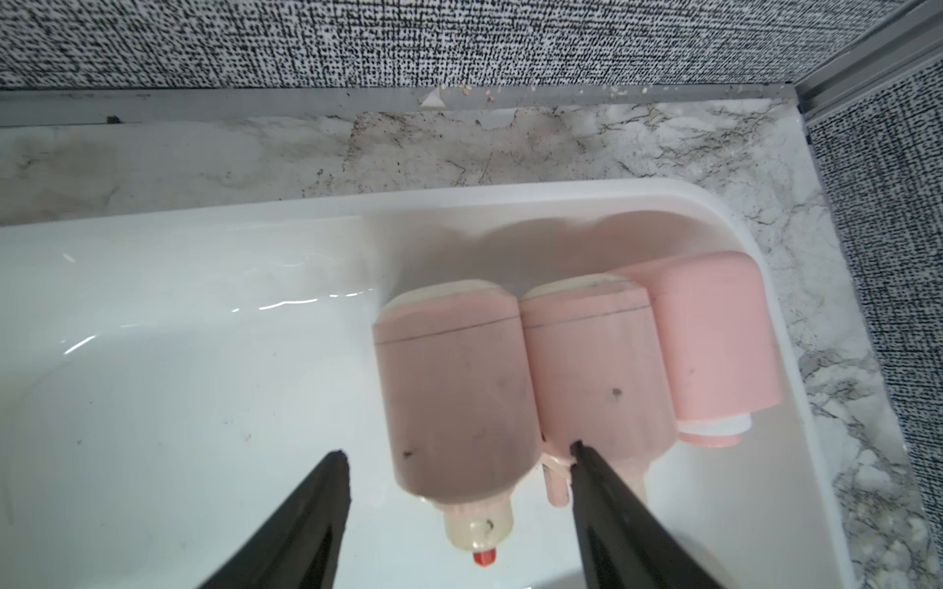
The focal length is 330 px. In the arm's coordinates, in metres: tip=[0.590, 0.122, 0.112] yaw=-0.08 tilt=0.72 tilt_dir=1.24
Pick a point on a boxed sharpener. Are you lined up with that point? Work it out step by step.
Boxed sharpener: at (459, 397)
Going straight down, the gripper lands at: (459, 471)
Gap right in the image ~ -0.001 m
Gap up in the image ~ 0.020 m
Image right, in the arm's axes = (cos(yaw), sin(yaw)) = (cos(-0.08), sin(-0.08)) = (0.997, -0.080)
Image up, in the arm's axes = (-sin(yaw), cos(yaw)) = (0.080, 0.997)
Move = gap right * image right + gap up * image up = -0.001 * (0.997, -0.080) + 0.020 * (0.080, 0.997) = (0.001, 0.020) m
Goal = tip + move = (0.590, 0.122) + (0.001, 0.020) = (0.591, 0.142) m
Distance to move = sqrt(0.001**2 + 0.020**2) = 0.02002 m
Lined up (within 0.02 m)? 0.02002 >= 0.02, so no
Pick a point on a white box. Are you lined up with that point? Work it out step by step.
White box: at (204, 214)
Going straight down, the gripper lands at: (459, 471)
Gap right in the image ~ -0.085 m
Gap up in the image ~ 0.073 m
Image right, in the arm's axes = (cos(yaw), sin(yaw)) = (cos(-0.08), sin(-0.08)) = (0.997, -0.080)
Image up, in the arm's axes = (-sin(yaw), cos(yaw)) = (0.080, 0.997)
Move = gap right * image right + gap up * image up = -0.085 * (0.997, -0.080) + 0.073 * (0.080, 0.997) = (-0.079, 0.080) m
Goal = tip + move = (0.590, 0.122) + (-0.079, 0.080) = (0.511, 0.202) m
Distance to move = sqrt((-0.079)**2 + 0.080**2) = 0.112 m
Lined up (within 0.02 m)? 0.112 >= 0.02, so no
